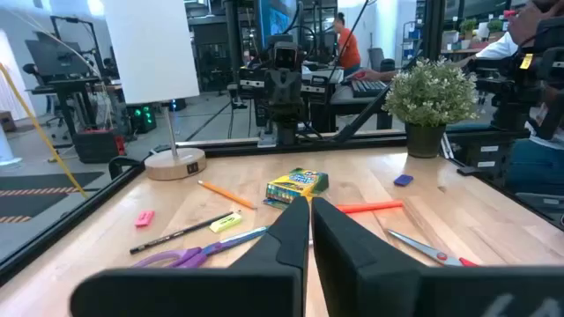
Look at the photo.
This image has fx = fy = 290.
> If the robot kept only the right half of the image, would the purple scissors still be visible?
No
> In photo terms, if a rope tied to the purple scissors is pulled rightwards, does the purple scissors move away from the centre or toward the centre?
Toward the centre
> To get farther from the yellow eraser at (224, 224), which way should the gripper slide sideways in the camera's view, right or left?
Right
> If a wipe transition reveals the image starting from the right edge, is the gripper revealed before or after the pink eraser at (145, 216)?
Before
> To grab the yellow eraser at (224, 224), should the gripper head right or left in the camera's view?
Left
